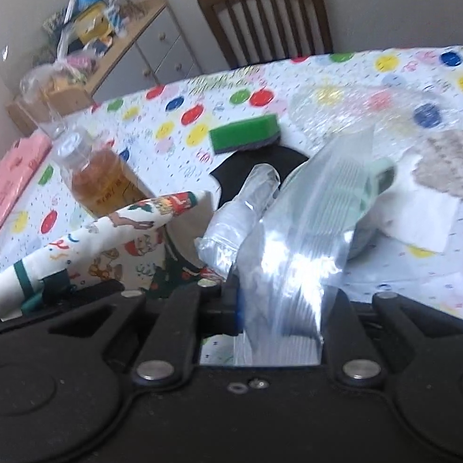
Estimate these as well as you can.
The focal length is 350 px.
Left/right direction to push the green sponge @ column 253, row 133 to the pink cloth @ column 18, row 167: left.
Pushing the pink cloth @ column 18, row 167 to the plastic bag @ column 402, row 116 moves it, in depth from the camera, closer
Camera depth of the green sponge @ column 253, row 133 relative to the pink cloth @ column 18, row 167: closer.
Horizontal move in the image needed to bring the plastic bag @ column 402, row 116 to the pink cloth @ column 18, row 167: left.
